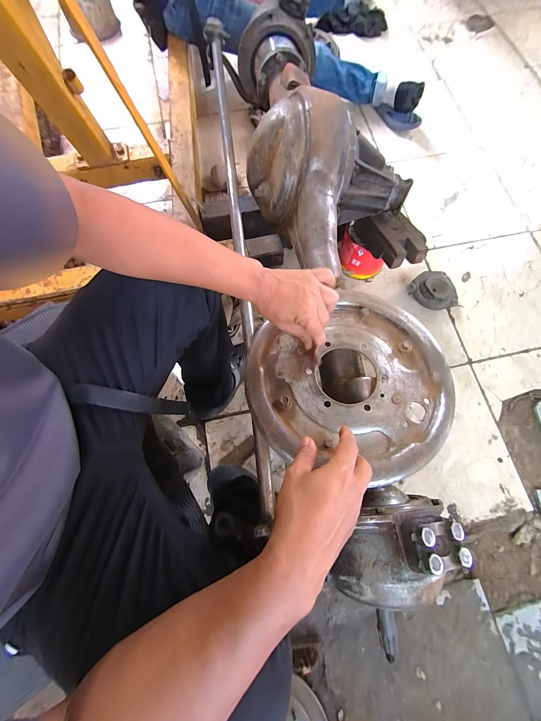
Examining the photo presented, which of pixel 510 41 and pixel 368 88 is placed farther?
pixel 510 41

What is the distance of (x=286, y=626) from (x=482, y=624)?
711 mm

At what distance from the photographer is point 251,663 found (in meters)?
0.191

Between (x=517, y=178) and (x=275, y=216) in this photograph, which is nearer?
(x=275, y=216)

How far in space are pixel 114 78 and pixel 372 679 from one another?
1209 millimetres

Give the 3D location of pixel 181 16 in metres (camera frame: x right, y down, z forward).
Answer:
(-0.284, -1.101, 0.830)

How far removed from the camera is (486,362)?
0.765m

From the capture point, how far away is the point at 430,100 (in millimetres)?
1032

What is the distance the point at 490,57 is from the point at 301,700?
90.07 inches

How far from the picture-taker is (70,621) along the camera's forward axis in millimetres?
266

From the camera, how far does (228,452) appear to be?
70.1cm

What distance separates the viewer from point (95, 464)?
1.085 ft

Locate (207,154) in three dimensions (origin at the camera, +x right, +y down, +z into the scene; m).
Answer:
(-0.235, -0.768, 0.963)

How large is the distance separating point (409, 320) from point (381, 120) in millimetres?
1071

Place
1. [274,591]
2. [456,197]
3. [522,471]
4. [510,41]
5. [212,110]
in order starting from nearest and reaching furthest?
[274,591] < [522,471] < [456,197] < [212,110] < [510,41]

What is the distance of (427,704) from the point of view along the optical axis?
54.6cm

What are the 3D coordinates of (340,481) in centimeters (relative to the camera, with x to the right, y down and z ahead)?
(6.5, 11.2, 23.9)

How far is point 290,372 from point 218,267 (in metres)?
0.185

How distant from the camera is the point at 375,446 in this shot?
0.358 meters

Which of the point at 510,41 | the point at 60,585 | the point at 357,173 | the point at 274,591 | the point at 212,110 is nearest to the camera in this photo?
the point at 274,591

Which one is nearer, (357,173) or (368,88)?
(357,173)

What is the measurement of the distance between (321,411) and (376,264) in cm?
59.5

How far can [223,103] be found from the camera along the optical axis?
57.3 cm
